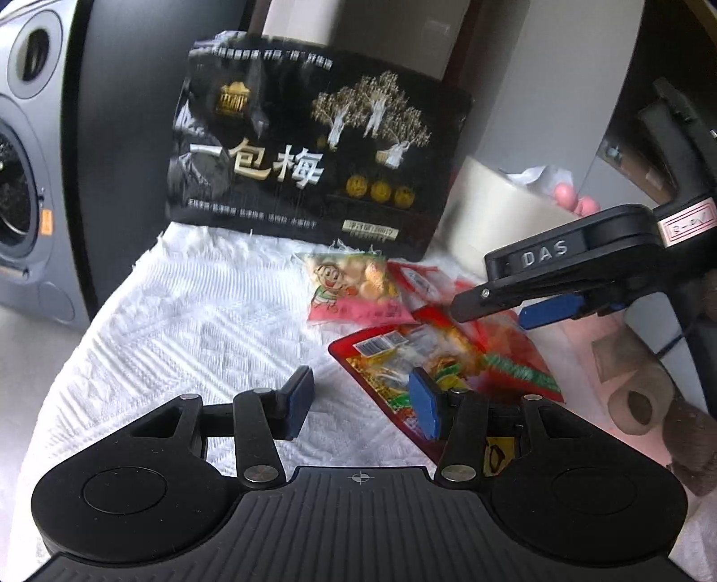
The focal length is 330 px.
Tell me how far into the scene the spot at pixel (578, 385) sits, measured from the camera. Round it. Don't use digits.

Nine inches

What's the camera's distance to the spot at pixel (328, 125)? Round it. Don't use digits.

Nine inches

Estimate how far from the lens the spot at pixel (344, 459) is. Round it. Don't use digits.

Five inches

